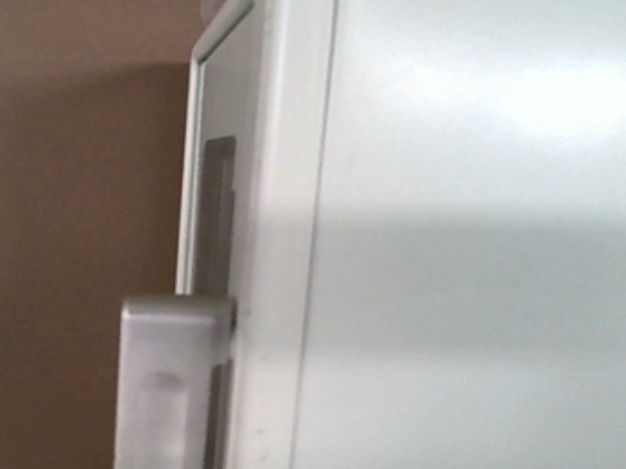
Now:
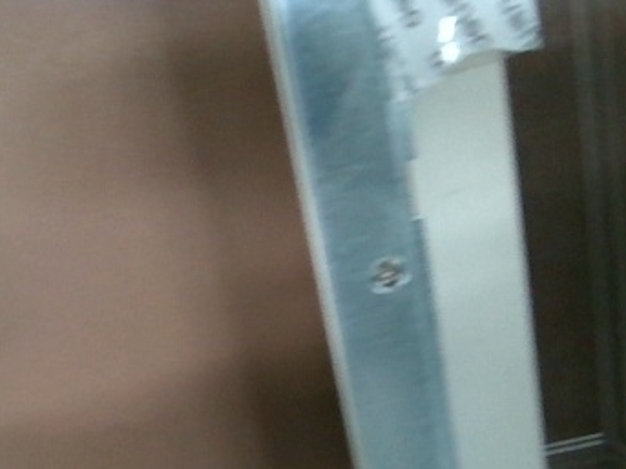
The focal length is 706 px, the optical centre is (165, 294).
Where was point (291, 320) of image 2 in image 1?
out of view
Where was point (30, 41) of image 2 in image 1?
out of view
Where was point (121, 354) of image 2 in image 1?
out of view
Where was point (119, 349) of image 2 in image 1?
out of view
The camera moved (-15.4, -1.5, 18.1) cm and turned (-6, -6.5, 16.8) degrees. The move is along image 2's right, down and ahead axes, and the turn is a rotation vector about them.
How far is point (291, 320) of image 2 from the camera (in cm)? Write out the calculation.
Same point in image 1: out of view, so can't triangulate
Estimated depth ≈ 17.6 cm
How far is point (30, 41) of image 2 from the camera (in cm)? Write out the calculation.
Same point in image 1: out of view, so can't triangulate
Estimated depth ≈ 15.5 cm
